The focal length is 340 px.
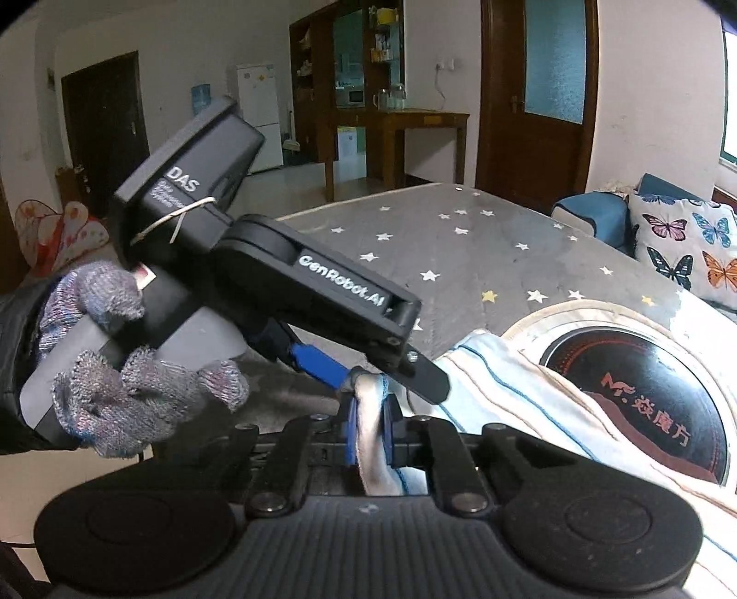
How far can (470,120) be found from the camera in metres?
2.167

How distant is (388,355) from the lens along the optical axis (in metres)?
0.150

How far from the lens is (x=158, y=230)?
5.10 inches

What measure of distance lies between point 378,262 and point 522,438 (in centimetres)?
36.9

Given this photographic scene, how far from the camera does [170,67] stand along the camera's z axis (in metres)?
2.939

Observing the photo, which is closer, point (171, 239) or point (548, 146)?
point (171, 239)

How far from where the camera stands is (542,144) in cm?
192.3

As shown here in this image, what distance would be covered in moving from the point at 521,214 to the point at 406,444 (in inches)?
24.25

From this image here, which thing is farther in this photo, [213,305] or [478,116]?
[478,116]

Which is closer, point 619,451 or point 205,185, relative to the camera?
point 205,185

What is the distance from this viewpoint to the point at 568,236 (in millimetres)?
517

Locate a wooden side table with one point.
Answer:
(396, 134)

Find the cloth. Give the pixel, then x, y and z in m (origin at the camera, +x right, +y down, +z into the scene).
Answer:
[507,383], at (0.110, 0.052, 0.259)

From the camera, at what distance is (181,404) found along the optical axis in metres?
0.137

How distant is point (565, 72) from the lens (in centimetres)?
165.3

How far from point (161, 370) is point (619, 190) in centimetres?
185.6

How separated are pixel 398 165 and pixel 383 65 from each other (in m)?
1.222

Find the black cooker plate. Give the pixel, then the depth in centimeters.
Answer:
(644,383), 25.5 centimeters

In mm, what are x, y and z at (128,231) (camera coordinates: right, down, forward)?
(-117, -42, 131)

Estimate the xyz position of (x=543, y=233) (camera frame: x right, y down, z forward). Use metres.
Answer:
(0.297, -0.147, 0.524)
